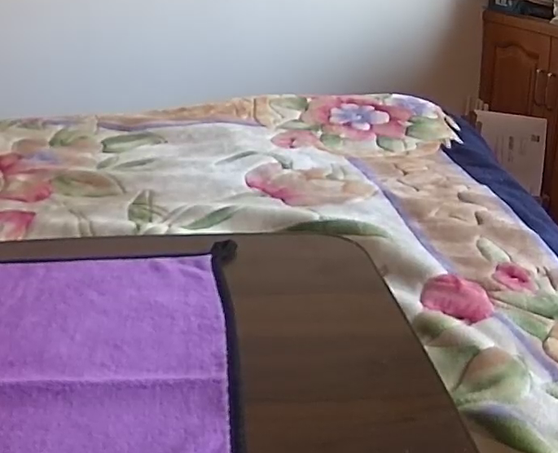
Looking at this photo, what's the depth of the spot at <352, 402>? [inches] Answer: 14.5 inches
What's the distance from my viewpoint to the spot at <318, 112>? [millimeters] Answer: 1037 millimeters
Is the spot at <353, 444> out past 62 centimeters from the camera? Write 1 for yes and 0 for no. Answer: 0
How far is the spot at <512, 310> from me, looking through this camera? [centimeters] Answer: 51.6 centimeters
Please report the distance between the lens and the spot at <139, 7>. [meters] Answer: 1.636 meters
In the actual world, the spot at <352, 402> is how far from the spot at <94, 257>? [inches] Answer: 10.7 inches
